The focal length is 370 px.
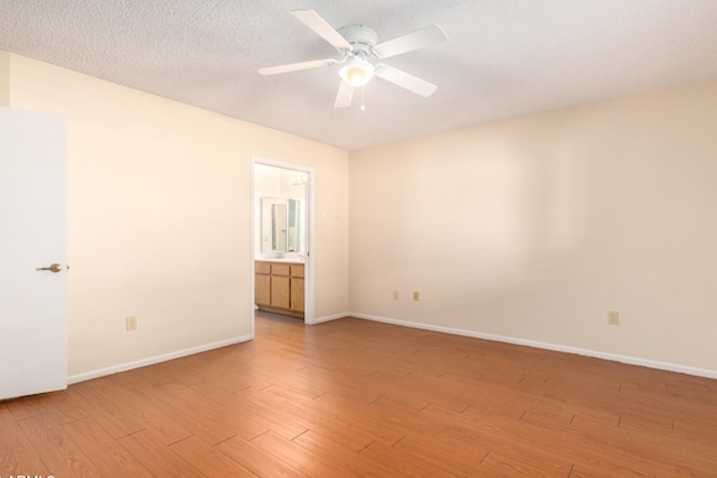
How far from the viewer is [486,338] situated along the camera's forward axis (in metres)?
4.10

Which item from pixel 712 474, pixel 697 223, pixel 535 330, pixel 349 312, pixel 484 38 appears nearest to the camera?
pixel 712 474

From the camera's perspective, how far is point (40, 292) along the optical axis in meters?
2.59

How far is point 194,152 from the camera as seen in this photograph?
143 inches

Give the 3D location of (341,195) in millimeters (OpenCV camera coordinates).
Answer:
(-240, -629, 5329)

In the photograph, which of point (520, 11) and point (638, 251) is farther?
point (638, 251)

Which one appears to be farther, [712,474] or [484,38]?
[484,38]

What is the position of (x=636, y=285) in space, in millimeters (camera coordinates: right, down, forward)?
(2456, 410, 3230)

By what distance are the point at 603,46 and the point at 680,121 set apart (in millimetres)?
1269

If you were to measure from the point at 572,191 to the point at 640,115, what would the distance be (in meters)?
0.82

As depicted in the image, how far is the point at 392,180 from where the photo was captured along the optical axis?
495 cm

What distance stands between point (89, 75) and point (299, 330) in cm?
321

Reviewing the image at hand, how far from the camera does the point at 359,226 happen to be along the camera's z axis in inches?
209

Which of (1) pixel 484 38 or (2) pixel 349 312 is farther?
(2) pixel 349 312

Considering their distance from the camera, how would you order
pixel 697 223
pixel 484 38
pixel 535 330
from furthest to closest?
pixel 535 330, pixel 697 223, pixel 484 38

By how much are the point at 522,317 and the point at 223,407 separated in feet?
9.82

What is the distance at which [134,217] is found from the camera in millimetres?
3225

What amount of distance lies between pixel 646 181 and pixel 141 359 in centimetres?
468

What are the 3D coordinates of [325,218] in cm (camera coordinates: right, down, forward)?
(-45, -28, 506)

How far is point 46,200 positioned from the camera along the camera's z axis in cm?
263

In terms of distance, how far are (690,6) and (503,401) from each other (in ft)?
8.43

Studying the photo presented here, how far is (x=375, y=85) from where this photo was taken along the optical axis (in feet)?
10.1

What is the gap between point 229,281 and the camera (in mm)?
3944
